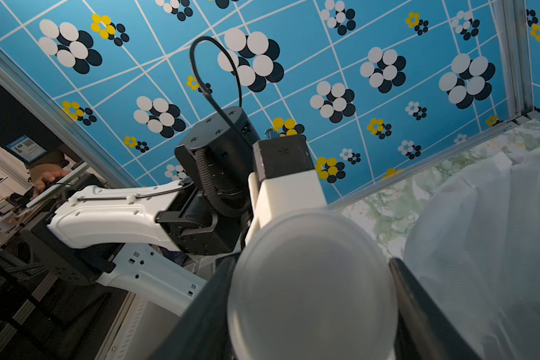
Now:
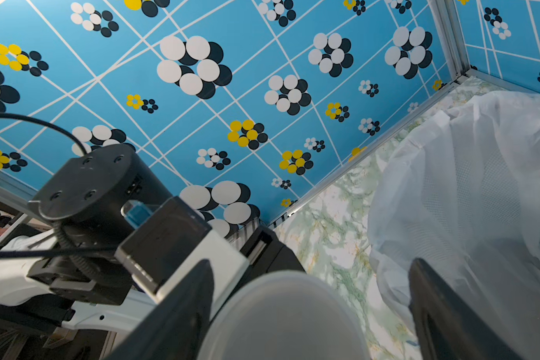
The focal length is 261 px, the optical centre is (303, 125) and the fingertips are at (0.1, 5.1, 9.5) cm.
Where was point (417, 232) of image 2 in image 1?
[453, 274]
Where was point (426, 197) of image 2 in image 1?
[469, 240]
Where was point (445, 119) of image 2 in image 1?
[506, 162]
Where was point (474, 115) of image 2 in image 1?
out of view
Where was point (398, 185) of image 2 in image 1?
[444, 222]
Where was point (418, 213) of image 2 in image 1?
[457, 255]
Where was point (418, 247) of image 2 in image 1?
[451, 290]
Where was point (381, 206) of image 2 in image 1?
[423, 239]
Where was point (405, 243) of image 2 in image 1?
[440, 283]
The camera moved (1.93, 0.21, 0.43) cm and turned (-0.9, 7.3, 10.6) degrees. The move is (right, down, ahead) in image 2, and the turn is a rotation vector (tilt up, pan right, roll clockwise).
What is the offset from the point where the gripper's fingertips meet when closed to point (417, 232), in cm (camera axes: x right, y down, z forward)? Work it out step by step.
Match in image 1: (453, 274)
Lens distortion: small, but non-square pixels can throw off triangulation
Depth ≈ 30.6 cm
Right of the camera ≈ 13.3 cm
Down from the camera ≈ 11.8 cm
From the fingertips = (right, down, depth) - fingertips = (13.3, 11.8, 30.6) - (0.1, 5.1, 9.5) = (13.2, 6.7, 21.1) cm
Between the fingers? no
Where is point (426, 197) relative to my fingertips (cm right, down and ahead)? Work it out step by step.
Match in image 1: (469, 240)
Lens distortion: small
With the camera's turn undone = (469, 240) rotated by (0.9, -7.3, -10.6) degrees = (441, 200)
Disparity in x = 441 - 426 = 15 px
Pixels from centre = 441 - 303 = 138 px
Depth = (focal length * move right - pixels from centre * move ahead) / disparity = (261 * 1.93 - 138 * 0.43) / 15 = (503.73 - 59.34) / 15 = 444.39 / 15 = 29.6 cm
Right of the camera ≈ 13.9 cm
Down from the camera ≈ 7.7 cm
From the fingertips = (right, down, depth) - fingertips = (13.9, 7.7, 29.6) - (0.1, 5.1, 9.5) = (13.8, 2.6, 20.1) cm
Between the fingers? no
